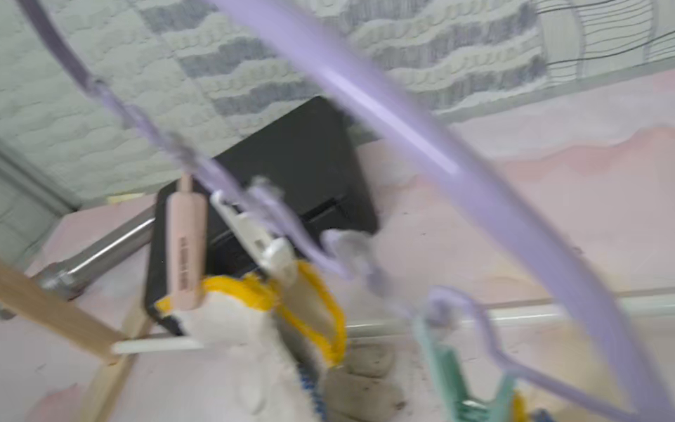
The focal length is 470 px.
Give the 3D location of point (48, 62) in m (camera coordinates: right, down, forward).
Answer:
(-0.342, -0.165, 0.699)

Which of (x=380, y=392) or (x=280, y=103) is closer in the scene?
(x=380, y=392)

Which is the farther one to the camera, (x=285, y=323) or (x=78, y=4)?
(x=78, y=4)

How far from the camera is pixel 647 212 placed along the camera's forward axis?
0.336m

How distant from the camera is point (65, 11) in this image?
0.631 metres

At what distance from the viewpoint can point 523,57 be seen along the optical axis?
1.618 feet

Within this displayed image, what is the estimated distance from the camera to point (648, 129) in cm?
38.5

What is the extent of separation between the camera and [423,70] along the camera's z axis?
1.773 ft

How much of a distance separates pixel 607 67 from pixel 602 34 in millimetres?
38

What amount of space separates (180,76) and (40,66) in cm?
18.3

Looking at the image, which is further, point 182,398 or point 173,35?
point 173,35

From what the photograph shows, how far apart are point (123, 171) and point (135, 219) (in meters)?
0.172

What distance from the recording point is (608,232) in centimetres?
34.4

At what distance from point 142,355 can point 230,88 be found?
0.308 metres

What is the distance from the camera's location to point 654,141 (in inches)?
14.69

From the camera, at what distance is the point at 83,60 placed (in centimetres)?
67.6

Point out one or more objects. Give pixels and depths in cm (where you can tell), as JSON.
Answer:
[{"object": "pink clip", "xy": [182, 255], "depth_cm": 29.9}, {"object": "green clip", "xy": [470, 408]}, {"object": "lilac hanger", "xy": [359, 86]}]

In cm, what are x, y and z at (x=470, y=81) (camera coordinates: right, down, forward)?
(15.4, -13.7, 53.2)
